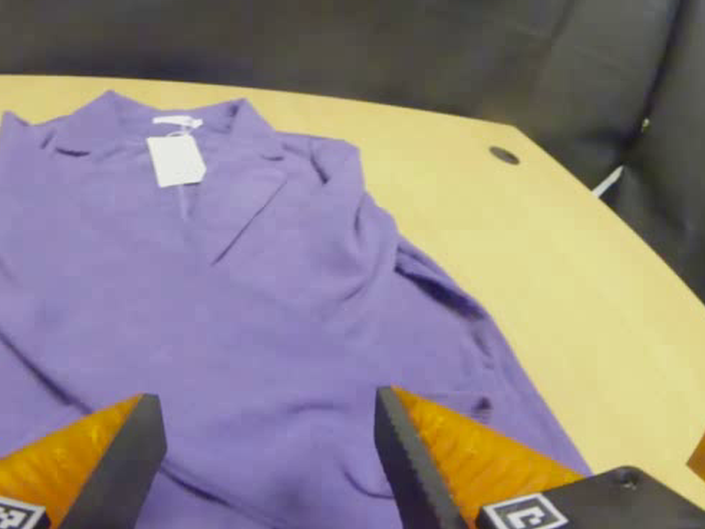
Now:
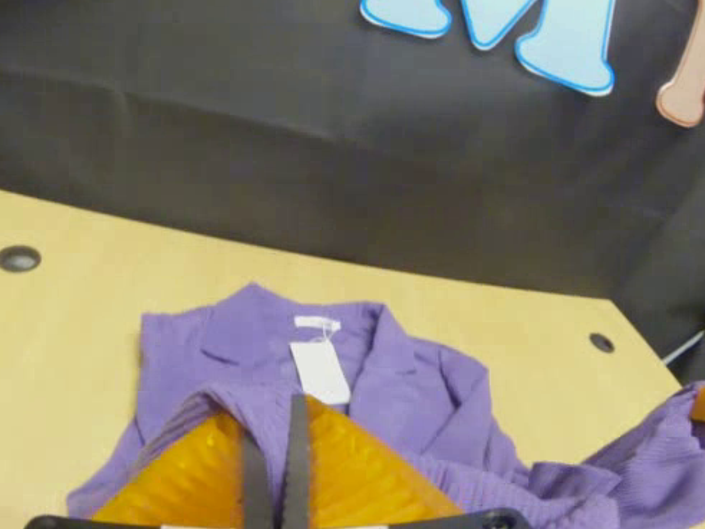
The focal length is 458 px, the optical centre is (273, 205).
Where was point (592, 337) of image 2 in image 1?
[492, 149]
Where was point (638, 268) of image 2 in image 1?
[533, 87]
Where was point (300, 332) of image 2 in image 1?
[158, 129]
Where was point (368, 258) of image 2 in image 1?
[247, 81]
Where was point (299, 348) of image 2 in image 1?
[156, 142]
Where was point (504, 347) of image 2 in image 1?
[392, 150]
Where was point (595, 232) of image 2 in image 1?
[474, 50]
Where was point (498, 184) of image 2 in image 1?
[356, 1]
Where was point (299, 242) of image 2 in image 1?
[169, 78]
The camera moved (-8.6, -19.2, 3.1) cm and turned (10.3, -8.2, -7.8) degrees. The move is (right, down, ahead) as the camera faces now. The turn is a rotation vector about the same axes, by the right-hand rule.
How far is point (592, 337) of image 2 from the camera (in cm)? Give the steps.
Match in image 1: (492, 149)
Lens distortion: too large to triangulate
Depth ≈ 65.0 cm
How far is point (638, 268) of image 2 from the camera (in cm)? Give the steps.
Match in image 1: (533, 87)
Lens distortion: too large to triangulate
Depth ≈ 74.3 cm
